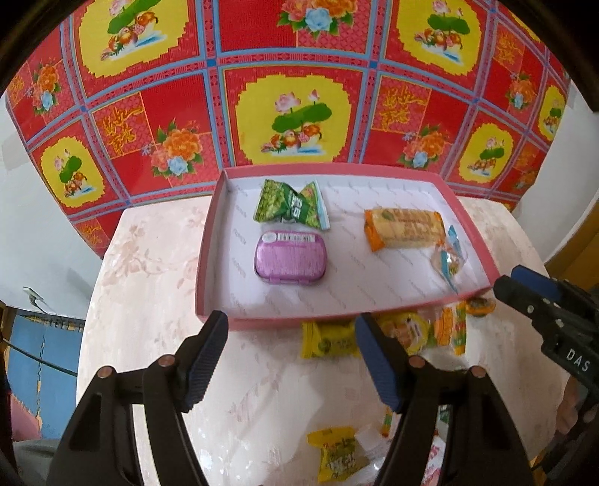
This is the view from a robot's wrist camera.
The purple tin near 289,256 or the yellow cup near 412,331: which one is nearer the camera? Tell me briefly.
The yellow cup, it seems.

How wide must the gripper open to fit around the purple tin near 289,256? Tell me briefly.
It's about 2.3 inches across.

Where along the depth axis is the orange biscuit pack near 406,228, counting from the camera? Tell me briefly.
Looks like 8.0 inches.

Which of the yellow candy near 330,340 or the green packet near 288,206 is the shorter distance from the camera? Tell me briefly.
I'd say the yellow candy.

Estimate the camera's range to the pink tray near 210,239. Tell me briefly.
The depth is 7.5 inches.

